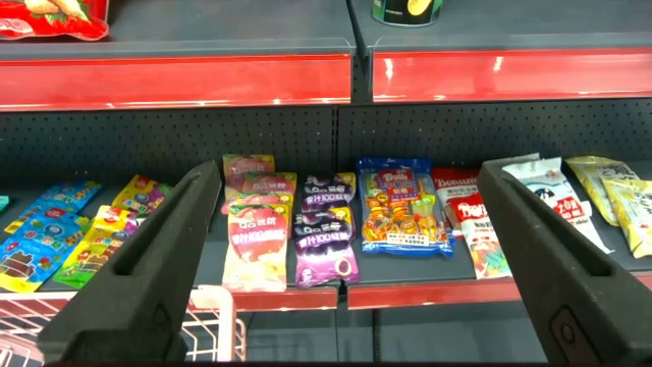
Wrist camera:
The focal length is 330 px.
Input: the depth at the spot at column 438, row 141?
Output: Maybe 73.2 cm.
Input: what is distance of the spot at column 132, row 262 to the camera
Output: Roughly 7.9 cm from the viewpoint.
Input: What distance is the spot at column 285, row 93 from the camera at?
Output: Its depth is about 27.3 cm.
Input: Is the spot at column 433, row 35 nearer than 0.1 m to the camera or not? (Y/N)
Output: N
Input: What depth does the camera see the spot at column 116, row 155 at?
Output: Estimated at 71.7 cm.
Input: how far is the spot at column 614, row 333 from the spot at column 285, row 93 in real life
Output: The distance is about 25.2 cm.
